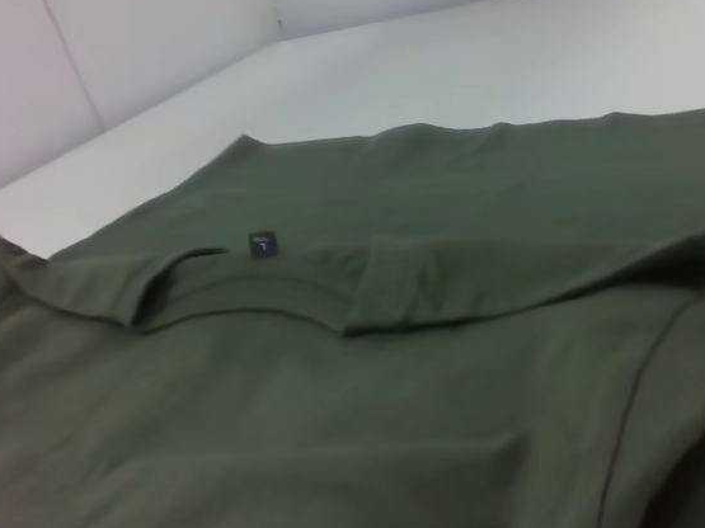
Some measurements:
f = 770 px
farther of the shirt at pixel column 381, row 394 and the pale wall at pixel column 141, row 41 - The pale wall
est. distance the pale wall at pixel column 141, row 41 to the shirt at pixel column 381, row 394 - 35.0 in
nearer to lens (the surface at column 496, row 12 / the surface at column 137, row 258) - The surface at column 137, row 258
